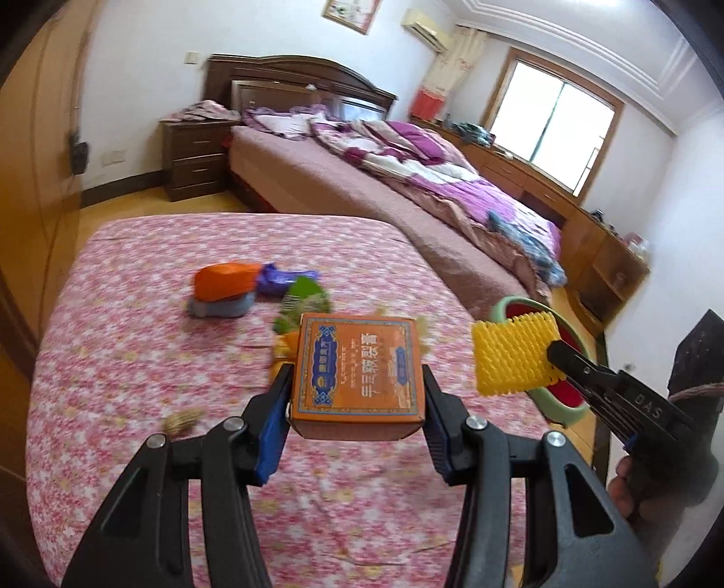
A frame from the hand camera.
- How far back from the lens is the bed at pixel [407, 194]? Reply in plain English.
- The camera is separated from the bed at pixel [407, 194] by 109.5 centimetres.
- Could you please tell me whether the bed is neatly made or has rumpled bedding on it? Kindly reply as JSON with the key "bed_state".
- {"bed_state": "rumpled bedding"}
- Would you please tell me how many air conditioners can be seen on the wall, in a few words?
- One air conditioner
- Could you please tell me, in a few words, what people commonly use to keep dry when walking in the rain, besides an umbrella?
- A raincoat
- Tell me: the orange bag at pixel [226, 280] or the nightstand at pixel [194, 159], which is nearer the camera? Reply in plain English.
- Of the orange bag at pixel [226, 280] and the nightstand at pixel [194, 159], the lower depth value goes to the orange bag.
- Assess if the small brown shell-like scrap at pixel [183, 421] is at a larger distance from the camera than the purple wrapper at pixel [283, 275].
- No
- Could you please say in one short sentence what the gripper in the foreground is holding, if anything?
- The gripper in the foreground is holding an orange box with blue decoration between its jaws.
